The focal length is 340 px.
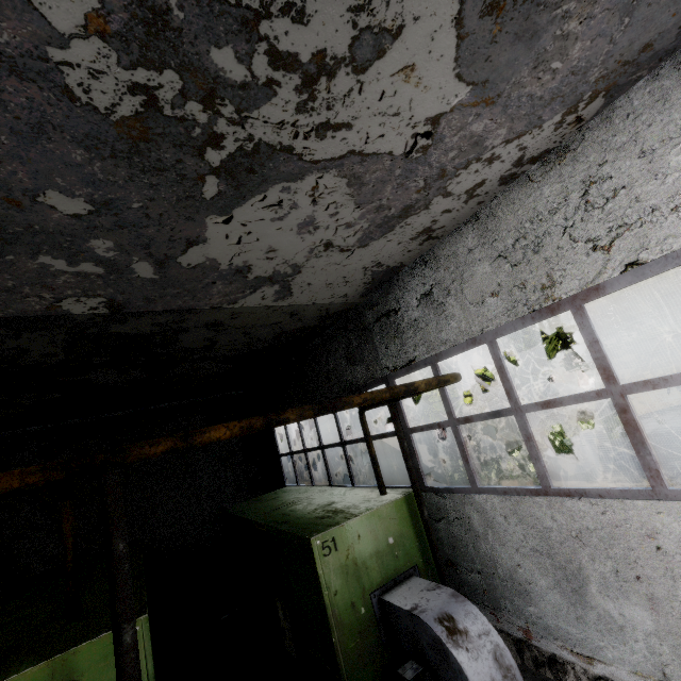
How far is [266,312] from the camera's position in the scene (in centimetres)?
704

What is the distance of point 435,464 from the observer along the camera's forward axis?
18.7 m

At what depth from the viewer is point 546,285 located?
458 cm

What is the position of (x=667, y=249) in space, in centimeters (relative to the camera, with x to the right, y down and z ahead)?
(341, -95, 355)

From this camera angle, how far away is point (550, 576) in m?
4.91

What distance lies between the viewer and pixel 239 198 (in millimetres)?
3701

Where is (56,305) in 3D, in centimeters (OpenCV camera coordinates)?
(-396, -48, 475)

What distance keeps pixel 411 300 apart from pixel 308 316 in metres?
2.51

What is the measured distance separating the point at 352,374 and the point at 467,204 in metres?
4.84

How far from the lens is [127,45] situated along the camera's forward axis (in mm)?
2150

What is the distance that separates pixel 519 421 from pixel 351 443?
15.9 feet

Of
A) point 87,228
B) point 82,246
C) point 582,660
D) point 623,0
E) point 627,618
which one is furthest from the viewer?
point 582,660

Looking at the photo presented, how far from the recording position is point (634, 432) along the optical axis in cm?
396

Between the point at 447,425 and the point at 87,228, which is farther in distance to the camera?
the point at 447,425

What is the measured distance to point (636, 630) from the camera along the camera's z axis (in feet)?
13.4

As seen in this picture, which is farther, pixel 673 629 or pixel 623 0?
pixel 673 629

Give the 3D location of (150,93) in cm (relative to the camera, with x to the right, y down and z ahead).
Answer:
(-137, -178, 245)

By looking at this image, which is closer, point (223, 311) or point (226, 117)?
point (226, 117)

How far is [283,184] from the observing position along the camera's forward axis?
368cm

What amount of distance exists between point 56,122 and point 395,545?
6.11 meters

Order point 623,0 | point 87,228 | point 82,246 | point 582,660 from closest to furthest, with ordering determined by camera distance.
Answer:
point 623,0, point 87,228, point 82,246, point 582,660

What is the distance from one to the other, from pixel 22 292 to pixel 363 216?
14.6 feet

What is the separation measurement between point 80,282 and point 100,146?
233 centimetres
